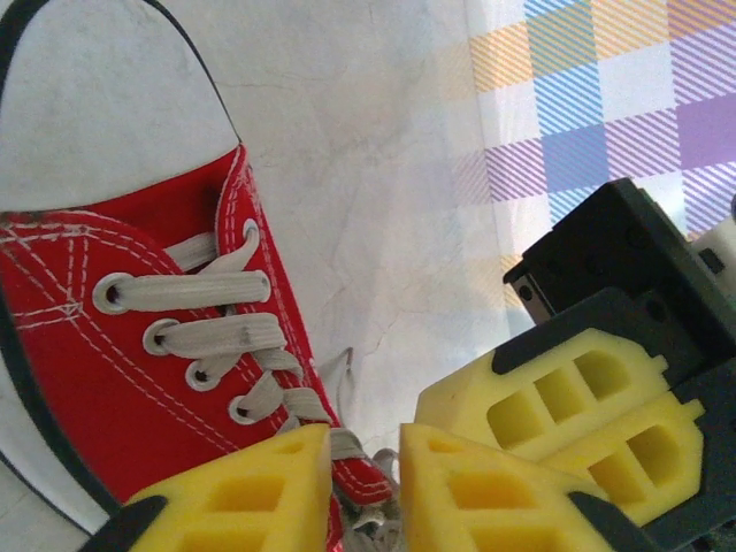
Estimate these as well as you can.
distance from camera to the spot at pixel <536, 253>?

roughly 14.9 centimetres

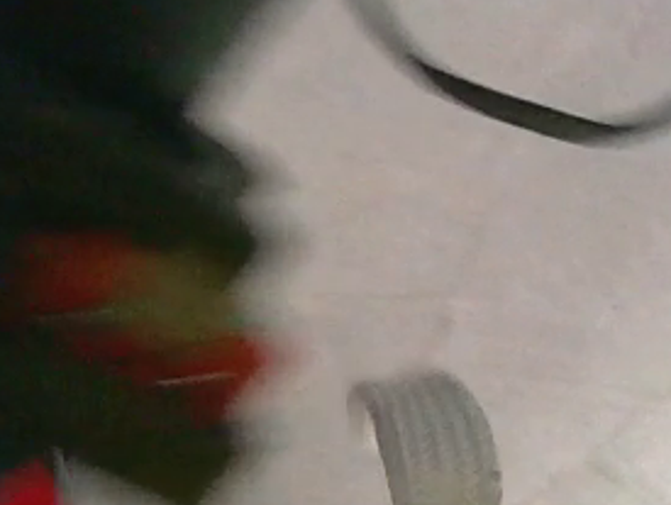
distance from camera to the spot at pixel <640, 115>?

roughly 32.9 centimetres

